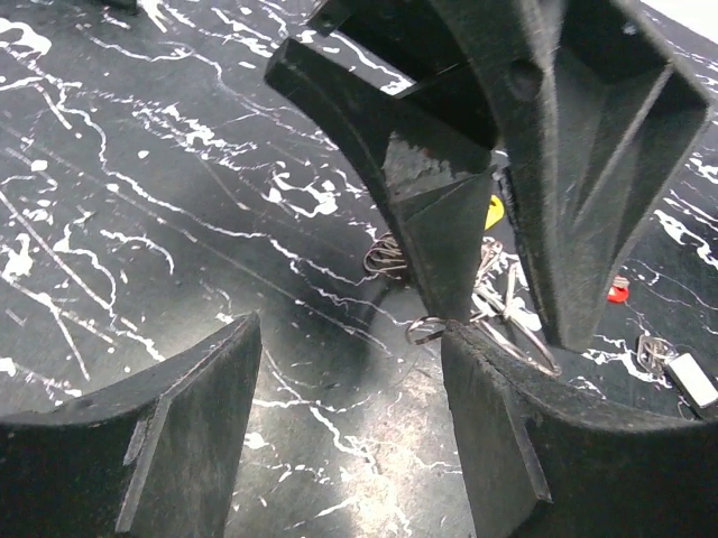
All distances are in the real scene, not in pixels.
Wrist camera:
distance from the spot at pixel [178, 221] to the spot at pixel [447, 224] is roughly 13.7 centimeters
Between the spot at pixel [251, 117] and the spot at pixel [189, 221], the more distant from the lens is the spot at pixel [251, 117].
In camera coordinates, the spot at pixel [178, 221] has a depth of 22.6 centimeters.
Of the spot at pixel [324, 193] and the spot at pixel [447, 224], the camera is farther from the spot at pixel [324, 193].
The camera's distance to the spot at pixel [279, 119] is greater than its distance to the spot at pixel [231, 232] by 4.7 centimeters.
Measured in 3D, the distance from the spot at pixel [251, 117] to the spot at pixel [279, 119] is 1.7 centimeters.
